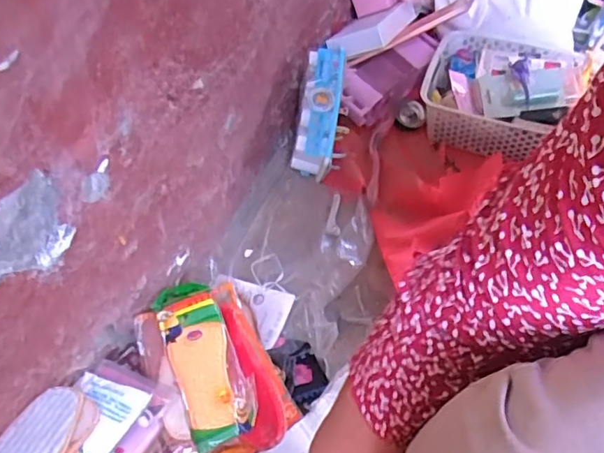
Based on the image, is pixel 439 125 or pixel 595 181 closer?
pixel 595 181

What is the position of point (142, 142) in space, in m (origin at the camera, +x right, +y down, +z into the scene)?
(-0.170, -0.090, 0.619)

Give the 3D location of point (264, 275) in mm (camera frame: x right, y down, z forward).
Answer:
(-50, 70, 787)

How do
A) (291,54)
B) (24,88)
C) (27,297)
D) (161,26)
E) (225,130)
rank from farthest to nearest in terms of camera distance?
1. (291,54)
2. (225,130)
3. (161,26)
4. (27,297)
5. (24,88)

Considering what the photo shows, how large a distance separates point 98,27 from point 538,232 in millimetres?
422

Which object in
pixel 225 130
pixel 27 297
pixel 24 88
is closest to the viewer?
pixel 24 88

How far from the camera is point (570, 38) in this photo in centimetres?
93.6

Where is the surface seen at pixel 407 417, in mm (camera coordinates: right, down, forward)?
(72, 129, 363)

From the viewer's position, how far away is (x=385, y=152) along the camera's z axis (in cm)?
90.2

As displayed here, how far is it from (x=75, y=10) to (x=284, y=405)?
0.45 m

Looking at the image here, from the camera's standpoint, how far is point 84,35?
1.623ft

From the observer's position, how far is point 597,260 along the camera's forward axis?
21.3 centimetres

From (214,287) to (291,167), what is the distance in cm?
25.0

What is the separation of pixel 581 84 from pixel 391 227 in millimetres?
389

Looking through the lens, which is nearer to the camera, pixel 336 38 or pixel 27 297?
pixel 27 297

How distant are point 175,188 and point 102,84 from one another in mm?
189

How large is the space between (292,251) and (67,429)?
1.232ft

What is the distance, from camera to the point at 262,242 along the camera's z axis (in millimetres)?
831

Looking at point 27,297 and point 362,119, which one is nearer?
point 27,297

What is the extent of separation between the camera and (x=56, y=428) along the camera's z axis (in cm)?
54.5

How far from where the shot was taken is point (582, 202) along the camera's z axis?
210 mm

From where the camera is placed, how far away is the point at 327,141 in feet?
2.65

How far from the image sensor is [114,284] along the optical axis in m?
0.64
